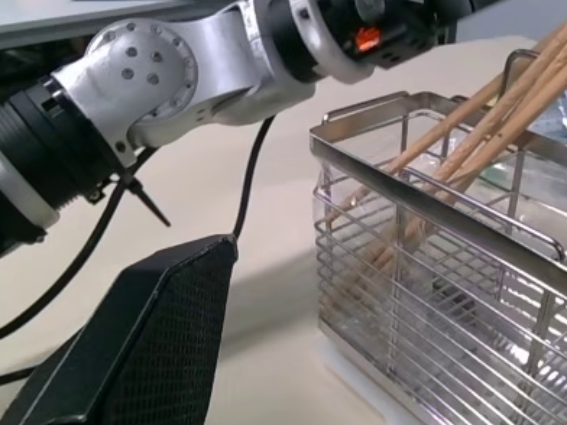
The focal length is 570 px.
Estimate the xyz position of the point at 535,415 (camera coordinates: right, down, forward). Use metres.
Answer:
(0.103, 0.084, 0.221)

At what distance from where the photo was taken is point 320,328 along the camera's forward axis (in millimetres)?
329

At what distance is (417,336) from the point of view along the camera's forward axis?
26.2 cm

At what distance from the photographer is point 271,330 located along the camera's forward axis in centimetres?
36.3

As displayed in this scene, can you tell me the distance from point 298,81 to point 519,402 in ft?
0.594

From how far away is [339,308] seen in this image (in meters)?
0.307

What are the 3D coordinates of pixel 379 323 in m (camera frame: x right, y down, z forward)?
(0.048, 0.056, 0.282)

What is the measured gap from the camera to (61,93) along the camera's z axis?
265 mm

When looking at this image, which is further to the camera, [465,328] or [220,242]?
[465,328]

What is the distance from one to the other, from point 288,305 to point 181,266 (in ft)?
1.000

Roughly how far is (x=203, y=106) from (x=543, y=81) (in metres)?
0.156

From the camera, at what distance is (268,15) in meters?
0.275

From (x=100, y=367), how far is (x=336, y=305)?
253mm

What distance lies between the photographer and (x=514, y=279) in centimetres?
21.2

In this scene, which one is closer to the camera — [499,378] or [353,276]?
[499,378]

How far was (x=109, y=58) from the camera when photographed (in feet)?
0.869

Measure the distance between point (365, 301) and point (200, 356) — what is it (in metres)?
0.210

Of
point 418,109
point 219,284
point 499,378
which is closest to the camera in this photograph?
point 219,284

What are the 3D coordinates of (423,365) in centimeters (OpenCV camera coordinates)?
(6.6, 7.3, 26.4)

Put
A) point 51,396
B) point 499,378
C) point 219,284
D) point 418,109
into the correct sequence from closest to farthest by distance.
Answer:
point 51,396
point 219,284
point 499,378
point 418,109

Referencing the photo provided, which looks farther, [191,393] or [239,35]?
[239,35]

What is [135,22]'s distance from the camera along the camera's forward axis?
0.268 metres
